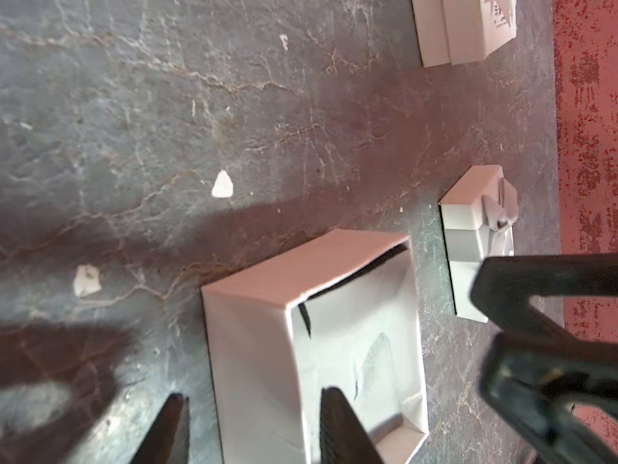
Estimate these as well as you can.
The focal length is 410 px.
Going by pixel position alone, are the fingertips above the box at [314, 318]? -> No.
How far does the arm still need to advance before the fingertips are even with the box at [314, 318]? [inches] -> About 1.0 in.
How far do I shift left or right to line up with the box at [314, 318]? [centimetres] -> Right: 1.7 cm.
